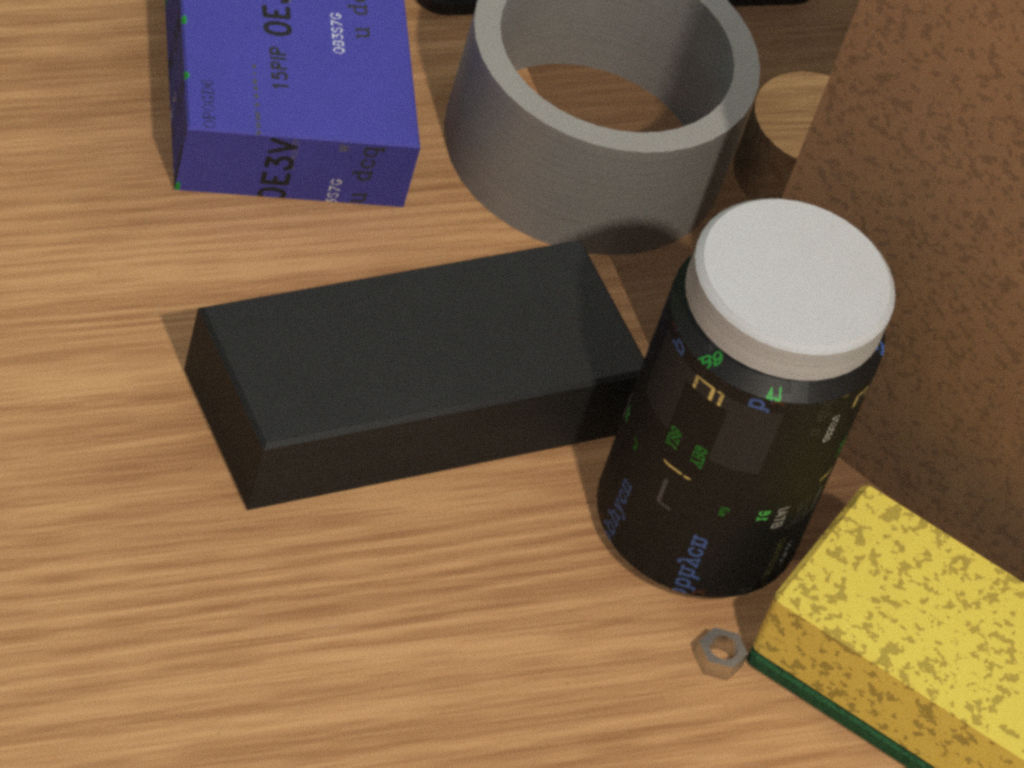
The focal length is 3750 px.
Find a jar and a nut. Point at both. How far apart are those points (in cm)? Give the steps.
Jar: pixel (745, 397), depth ≈ 103.5 cm
Nut: pixel (724, 644), depth ≈ 109.5 cm
Offset in the image plane ≈ 7.2 cm
Depth offset = 109.5 - 103.5 = 6.0 cm
Total distance = √(offset in the image plane² + depth offset²) = √(7.2² + 6.0²) = 9.4 cm
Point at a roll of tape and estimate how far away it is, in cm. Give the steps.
Pixel: (584, 162)
Edge pixels: (444, 127), (742, 127)
Span in pixels = 742 - 444 = 298 px
Physical span ≈ 9.7 cm
Distance = focal length × physical span / span in pixels = 3750 × 9.7 / 298 = 122.1 cm
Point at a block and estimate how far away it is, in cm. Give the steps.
Pixel: (412, 372)
Edge pixels: (204, 412), (627, 328)
Span in pixels = √((627 - 204)² + (412 - 328)²) = 431 px
Physical span ≈ 13.0 cm
Distance = focal length × physical span / span in pixels = 3750 × 13.0 / 431 = 113.1 cm
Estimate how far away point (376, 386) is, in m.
1.09
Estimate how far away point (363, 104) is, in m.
1.17
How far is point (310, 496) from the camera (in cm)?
109.9
